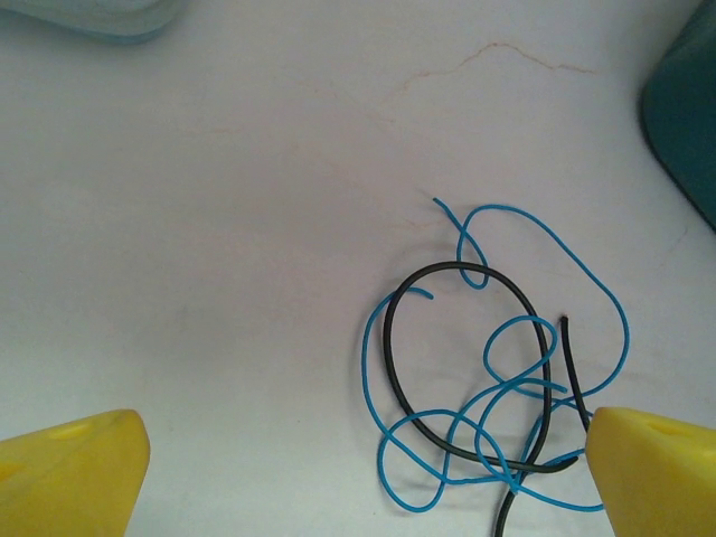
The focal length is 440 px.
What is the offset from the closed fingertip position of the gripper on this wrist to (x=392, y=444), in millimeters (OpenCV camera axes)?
(12, 35, 81)

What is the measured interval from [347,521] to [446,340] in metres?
0.08

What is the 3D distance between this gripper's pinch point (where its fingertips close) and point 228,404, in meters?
0.08

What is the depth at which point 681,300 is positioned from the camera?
9.69 inches

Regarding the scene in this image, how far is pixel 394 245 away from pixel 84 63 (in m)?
0.13

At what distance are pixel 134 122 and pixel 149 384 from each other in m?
0.09

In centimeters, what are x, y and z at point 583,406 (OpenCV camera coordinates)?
(10.4, 6.4, 20.2)

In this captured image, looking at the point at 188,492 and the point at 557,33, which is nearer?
the point at 188,492

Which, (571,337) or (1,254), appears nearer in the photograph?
(1,254)

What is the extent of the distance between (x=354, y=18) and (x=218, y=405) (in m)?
0.17

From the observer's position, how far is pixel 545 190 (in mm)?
222

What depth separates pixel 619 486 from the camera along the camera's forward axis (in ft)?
0.27

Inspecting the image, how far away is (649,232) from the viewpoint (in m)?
0.24

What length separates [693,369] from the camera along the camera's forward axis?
0.792ft

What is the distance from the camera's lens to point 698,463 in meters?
0.07

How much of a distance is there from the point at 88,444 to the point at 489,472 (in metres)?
0.16

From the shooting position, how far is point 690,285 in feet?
0.82

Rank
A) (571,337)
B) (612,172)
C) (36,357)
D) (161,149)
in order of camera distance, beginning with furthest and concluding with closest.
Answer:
1. (612,172)
2. (571,337)
3. (161,149)
4. (36,357)

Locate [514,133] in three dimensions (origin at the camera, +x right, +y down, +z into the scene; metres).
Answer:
(0.078, -0.067, 0.220)

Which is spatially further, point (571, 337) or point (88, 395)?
point (571, 337)

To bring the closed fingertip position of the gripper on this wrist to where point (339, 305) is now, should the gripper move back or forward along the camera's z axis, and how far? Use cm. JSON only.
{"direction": "forward", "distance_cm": 8.2}

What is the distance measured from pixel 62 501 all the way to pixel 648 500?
0.10 metres

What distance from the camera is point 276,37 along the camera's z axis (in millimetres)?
182

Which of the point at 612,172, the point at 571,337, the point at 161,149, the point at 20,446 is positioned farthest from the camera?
the point at 612,172

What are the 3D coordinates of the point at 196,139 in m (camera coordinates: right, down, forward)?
(-0.061, -0.048, 0.164)

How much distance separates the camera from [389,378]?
0.18 metres

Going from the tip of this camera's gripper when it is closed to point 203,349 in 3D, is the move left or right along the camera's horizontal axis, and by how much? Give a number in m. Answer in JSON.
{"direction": "left", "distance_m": 0.057}
